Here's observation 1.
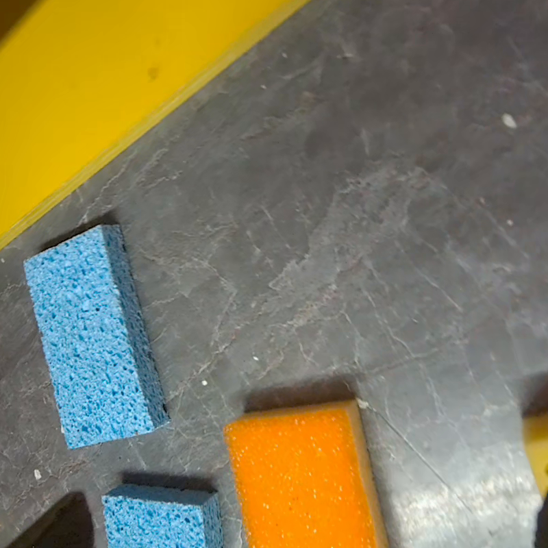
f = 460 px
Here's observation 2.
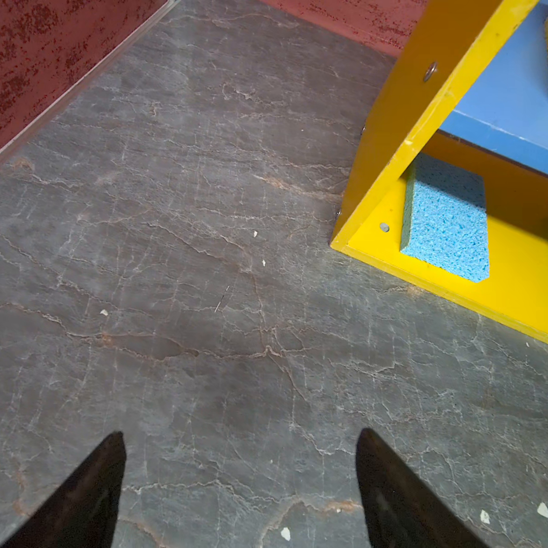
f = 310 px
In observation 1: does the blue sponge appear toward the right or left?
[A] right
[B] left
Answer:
B
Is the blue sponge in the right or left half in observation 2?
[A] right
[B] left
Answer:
A
